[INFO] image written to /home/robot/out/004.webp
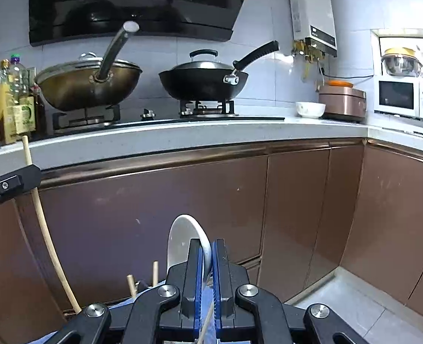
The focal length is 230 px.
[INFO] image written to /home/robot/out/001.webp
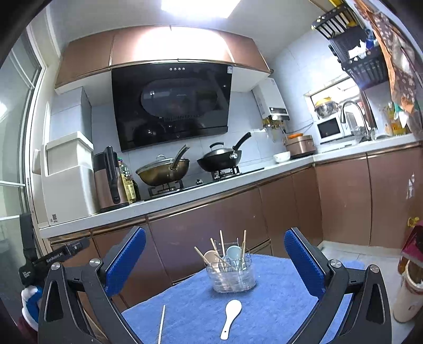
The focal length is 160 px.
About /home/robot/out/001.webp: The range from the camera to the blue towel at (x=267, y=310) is 310 mm.
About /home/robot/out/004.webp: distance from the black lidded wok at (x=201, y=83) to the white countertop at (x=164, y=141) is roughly 353 mm
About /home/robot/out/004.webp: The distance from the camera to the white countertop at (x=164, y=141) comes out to 416 mm.
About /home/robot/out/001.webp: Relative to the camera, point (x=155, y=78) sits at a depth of 849 mm.
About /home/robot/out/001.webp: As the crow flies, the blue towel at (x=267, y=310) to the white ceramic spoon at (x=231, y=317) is 96 mm.
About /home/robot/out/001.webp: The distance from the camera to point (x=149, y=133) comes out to 1066 mm.
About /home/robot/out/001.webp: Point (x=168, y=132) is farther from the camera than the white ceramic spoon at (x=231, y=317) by 832 mm.
